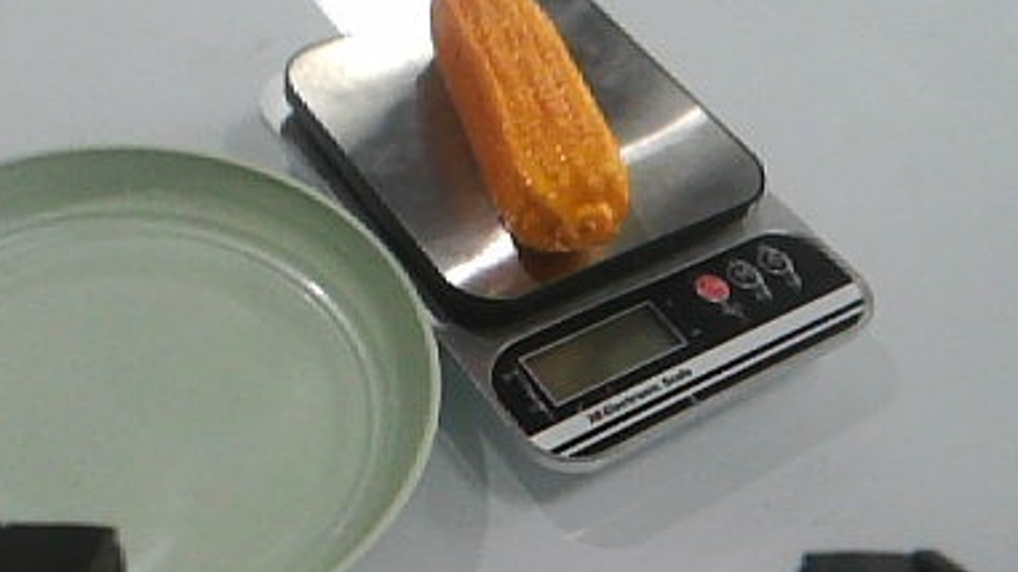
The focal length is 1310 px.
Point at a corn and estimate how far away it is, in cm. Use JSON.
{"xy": [543, 145], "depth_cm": 40.9}
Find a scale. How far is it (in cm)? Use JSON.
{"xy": [621, 340], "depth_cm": 42.9}
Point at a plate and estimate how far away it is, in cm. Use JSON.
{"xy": [158, 346], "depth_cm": 42.8}
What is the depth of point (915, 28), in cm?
61.2
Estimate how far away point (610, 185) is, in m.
0.407
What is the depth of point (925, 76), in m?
0.589
